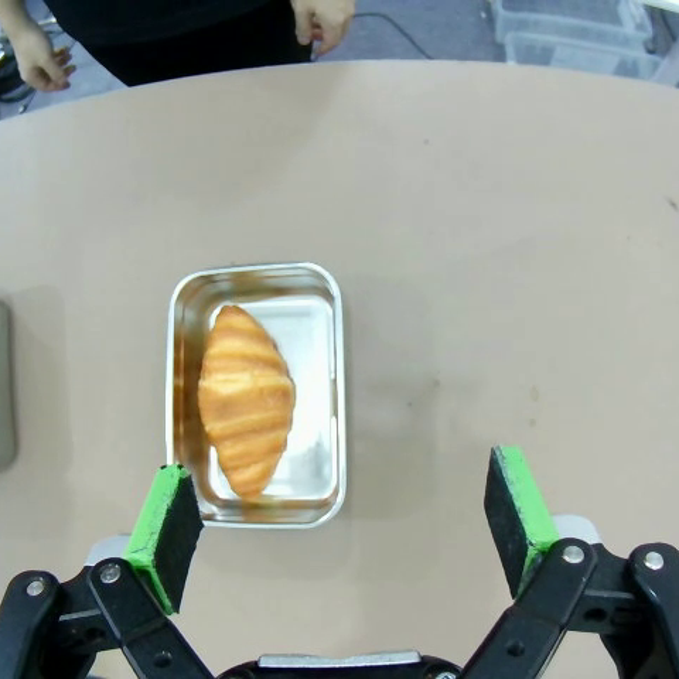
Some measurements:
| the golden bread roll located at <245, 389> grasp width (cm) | 6.8 |
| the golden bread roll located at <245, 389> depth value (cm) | 35.7 |
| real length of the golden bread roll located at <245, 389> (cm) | 13.9 |
